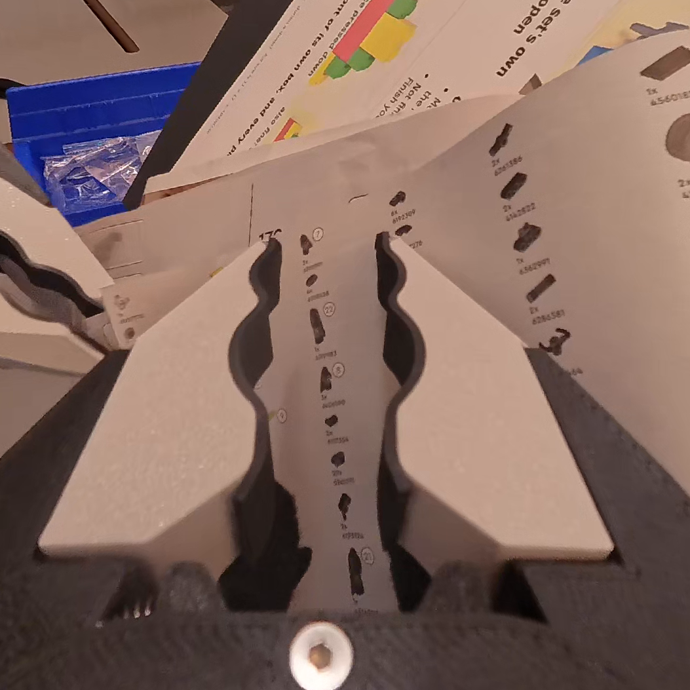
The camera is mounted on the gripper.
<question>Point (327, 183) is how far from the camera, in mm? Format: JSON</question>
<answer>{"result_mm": 173}</answer>
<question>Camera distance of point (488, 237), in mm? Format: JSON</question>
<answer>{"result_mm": 130}</answer>
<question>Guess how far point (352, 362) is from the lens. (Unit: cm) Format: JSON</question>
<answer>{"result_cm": 15.9}</answer>
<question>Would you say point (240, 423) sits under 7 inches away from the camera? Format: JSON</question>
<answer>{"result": true}</answer>
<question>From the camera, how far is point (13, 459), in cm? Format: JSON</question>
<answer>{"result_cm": 7.3}</answer>
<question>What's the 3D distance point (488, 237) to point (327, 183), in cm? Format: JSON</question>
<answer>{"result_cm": 6.6}</answer>
